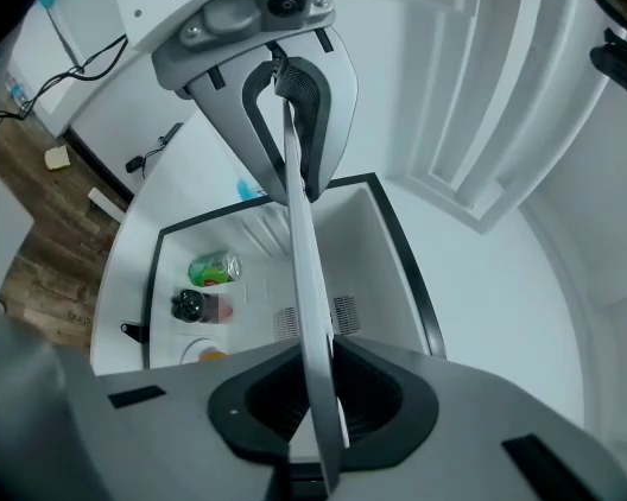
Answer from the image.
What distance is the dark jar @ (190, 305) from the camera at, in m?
0.288 m
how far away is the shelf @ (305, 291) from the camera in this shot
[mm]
88 mm
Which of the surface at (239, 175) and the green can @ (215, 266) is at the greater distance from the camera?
the surface at (239, 175)
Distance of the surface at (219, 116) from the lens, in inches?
3.2 in
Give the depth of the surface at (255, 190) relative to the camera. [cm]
90.9 cm
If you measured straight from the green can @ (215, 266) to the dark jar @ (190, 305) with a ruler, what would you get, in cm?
8.6 cm
